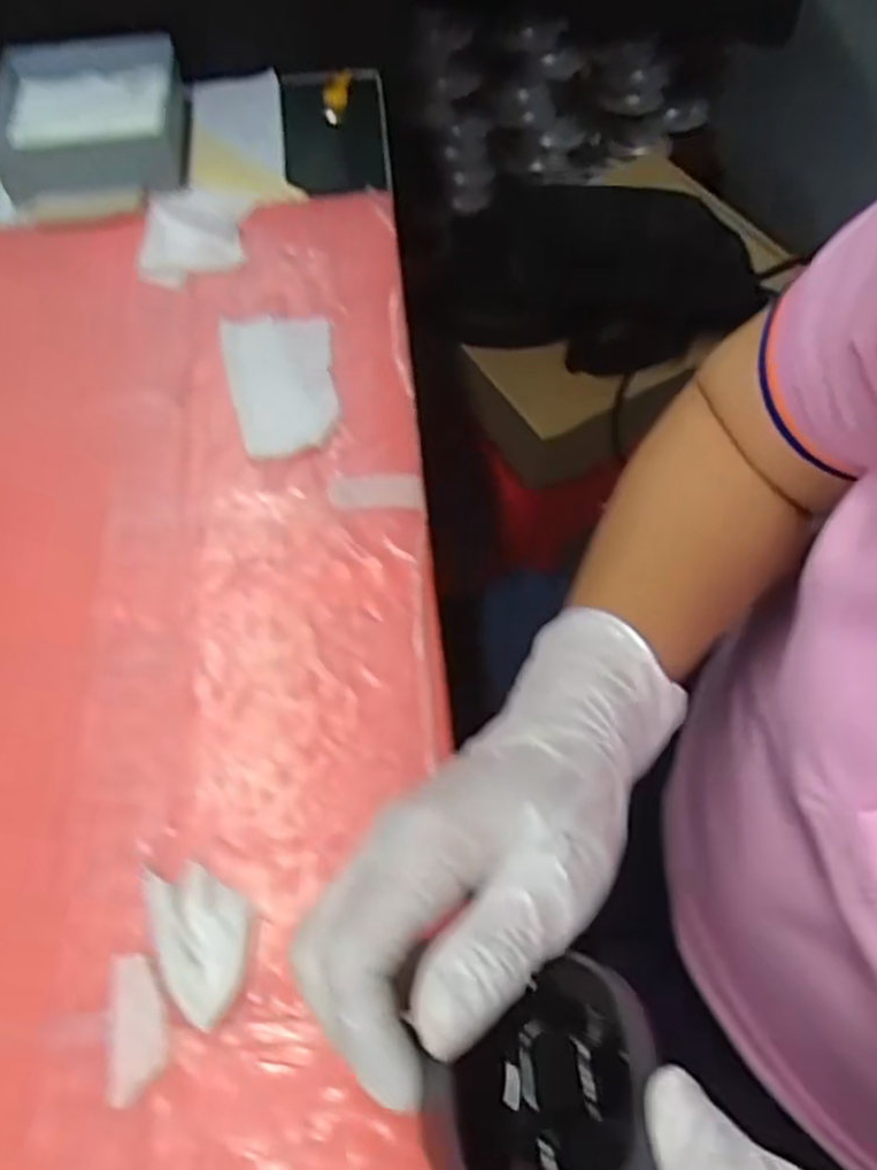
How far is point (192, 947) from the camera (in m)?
0.30
